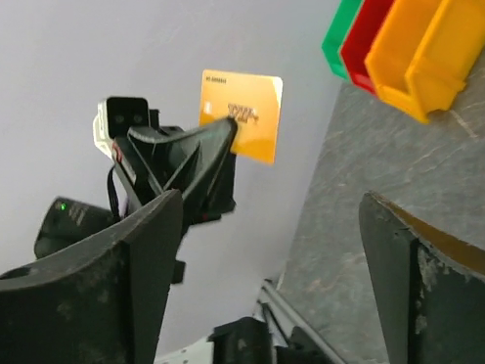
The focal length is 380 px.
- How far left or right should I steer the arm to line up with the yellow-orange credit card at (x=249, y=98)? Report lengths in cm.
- About 1.3 centimetres to the left.
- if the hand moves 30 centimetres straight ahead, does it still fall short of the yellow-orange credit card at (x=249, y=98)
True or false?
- false
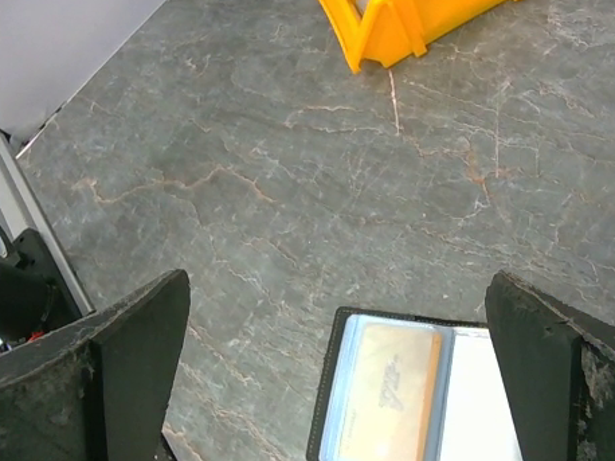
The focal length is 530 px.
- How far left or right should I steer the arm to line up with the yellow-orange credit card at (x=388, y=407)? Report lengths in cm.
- About 3.1 centimetres to the right.
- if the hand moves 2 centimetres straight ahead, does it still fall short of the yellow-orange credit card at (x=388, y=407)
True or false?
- true
